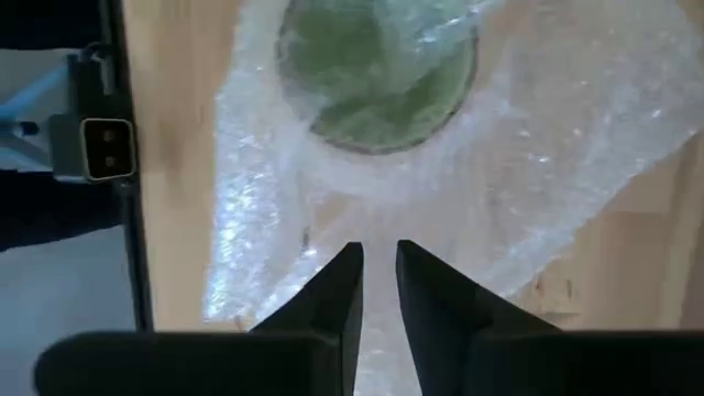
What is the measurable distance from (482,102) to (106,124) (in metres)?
0.266

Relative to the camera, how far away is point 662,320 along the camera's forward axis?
0.868 feet

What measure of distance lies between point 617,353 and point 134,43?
32.8 centimetres

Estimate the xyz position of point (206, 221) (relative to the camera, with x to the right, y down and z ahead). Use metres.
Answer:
(-0.117, 0.019, 0.290)

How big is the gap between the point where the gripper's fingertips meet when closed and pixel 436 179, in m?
0.165

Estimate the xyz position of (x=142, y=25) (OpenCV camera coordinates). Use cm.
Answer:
(-15.5, -12.9, 26.4)

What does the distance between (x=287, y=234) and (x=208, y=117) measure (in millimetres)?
109

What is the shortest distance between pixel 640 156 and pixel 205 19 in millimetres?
323

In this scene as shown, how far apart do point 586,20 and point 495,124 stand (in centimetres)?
8.5

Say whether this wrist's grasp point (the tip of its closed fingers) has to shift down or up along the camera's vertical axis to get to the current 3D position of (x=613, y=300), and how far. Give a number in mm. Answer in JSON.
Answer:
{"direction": "down", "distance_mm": 59}

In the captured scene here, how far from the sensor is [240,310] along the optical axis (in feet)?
0.995

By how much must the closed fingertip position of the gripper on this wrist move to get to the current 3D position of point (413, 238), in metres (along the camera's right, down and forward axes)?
(0.038, 0.012, 0.164)

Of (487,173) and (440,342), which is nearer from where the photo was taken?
(440,342)

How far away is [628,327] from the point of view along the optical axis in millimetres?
268

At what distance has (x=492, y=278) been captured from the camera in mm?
273

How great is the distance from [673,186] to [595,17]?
0.421 feet

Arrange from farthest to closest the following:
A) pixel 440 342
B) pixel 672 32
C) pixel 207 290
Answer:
1. pixel 207 290
2. pixel 672 32
3. pixel 440 342

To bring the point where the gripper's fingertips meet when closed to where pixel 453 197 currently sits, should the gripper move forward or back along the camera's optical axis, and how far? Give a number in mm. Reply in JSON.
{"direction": "forward", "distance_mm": 154}

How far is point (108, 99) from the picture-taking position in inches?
10.46

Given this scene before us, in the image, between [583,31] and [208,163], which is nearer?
[583,31]

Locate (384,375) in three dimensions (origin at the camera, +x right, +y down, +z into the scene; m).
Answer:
(0.029, 0.150, 0.301)

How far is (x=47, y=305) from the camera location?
47.16 inches

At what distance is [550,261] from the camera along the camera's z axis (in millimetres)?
265

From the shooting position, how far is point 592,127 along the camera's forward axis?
0.798 ft

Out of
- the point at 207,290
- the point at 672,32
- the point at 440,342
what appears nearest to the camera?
the point at 440,342

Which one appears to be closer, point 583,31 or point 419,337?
point 419,337

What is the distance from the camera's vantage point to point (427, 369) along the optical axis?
0.260 ft
